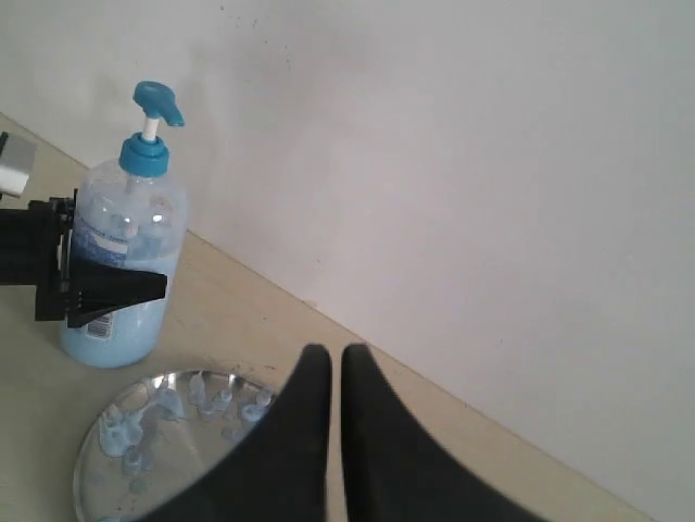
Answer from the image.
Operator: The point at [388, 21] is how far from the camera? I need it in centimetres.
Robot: 51.3 centimetres
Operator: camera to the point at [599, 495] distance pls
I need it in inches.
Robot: 24.8 inches
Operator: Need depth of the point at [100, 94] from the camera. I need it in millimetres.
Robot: 704 millimetres
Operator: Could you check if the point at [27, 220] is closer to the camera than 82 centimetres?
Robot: yes
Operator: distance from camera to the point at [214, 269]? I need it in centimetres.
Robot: 71.1 centimetres
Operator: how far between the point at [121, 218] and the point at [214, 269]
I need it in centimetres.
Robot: 29.0 centimetres
